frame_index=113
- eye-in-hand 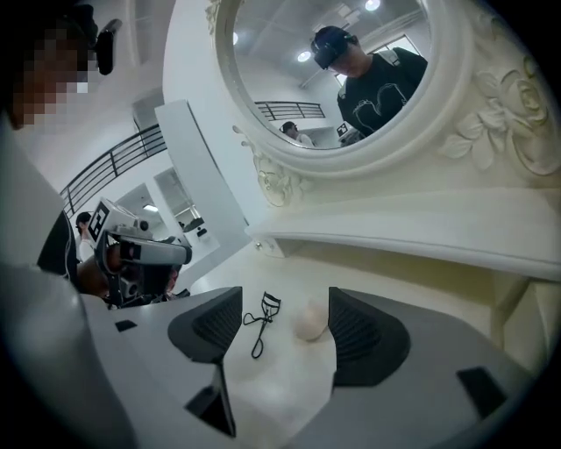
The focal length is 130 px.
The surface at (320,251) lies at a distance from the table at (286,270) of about 3.6in.
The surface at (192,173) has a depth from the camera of 29.8in.
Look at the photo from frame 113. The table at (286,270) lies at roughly 11.7in from the camera.
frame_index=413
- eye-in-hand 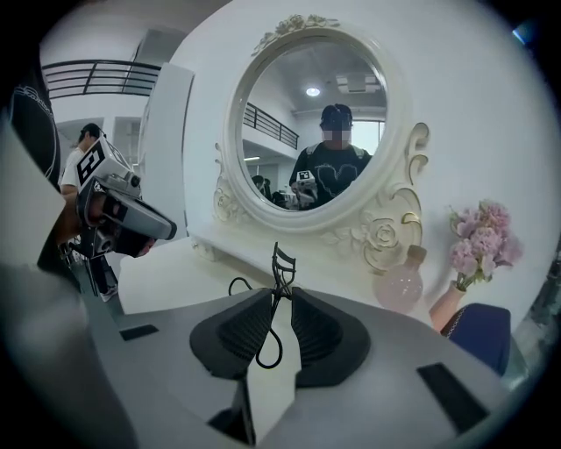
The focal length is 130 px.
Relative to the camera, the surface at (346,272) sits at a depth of 10.6in.
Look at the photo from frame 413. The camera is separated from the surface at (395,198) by 8.1in.
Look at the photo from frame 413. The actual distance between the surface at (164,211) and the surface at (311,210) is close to 38.2in.
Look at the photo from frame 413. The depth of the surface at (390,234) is 8.4in.
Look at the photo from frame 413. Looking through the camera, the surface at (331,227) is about 11.5in away.
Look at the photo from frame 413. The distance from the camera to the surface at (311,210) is 12.0in.
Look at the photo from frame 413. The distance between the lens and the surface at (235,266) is 16.3in.
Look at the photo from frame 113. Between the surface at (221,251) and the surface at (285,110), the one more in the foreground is the surface at (221,251).
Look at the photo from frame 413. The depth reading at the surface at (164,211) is 29.0in.
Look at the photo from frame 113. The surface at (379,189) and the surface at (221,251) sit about 36.5in from each other.
